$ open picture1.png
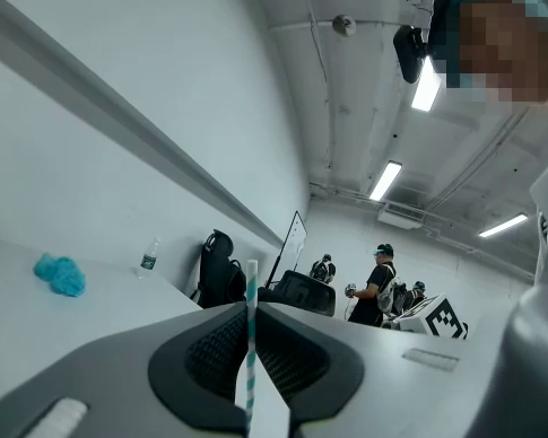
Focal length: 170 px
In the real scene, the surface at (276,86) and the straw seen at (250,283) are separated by 2.14 metres, point to point.
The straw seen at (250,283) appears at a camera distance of 0.10 metres.
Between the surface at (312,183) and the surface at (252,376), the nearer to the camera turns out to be the surface at (252,376).
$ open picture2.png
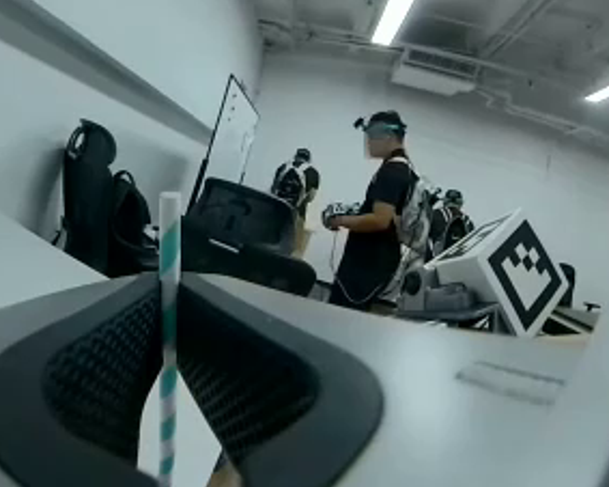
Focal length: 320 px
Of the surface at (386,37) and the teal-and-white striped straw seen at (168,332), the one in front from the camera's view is the teal-and-white striped straw seen at (168,332).
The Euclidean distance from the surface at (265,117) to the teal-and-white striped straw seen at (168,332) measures 4.50 metres.
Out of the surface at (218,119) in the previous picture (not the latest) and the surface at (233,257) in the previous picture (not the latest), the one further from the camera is the surface at (233,257) in the previous picture (not the latest).
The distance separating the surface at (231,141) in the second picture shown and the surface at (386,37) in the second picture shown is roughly 1.95 metres.
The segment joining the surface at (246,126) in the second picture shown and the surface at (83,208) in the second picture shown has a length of 1.71 metres.
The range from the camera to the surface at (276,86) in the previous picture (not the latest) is 1.62 metres.
